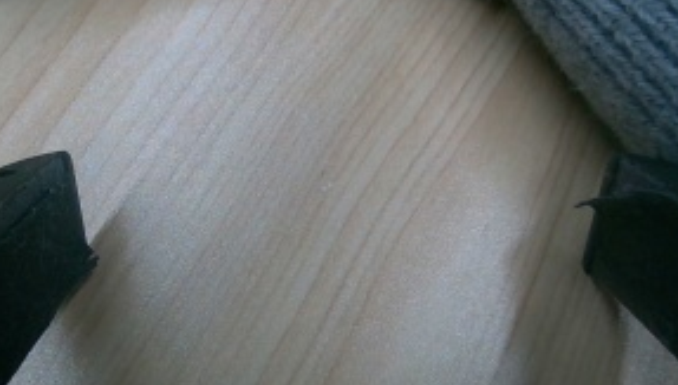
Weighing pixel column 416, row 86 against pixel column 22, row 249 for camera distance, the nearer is pixel column 22, row 249.
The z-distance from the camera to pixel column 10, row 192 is 65 mm.
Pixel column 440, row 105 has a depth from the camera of 109 mm.
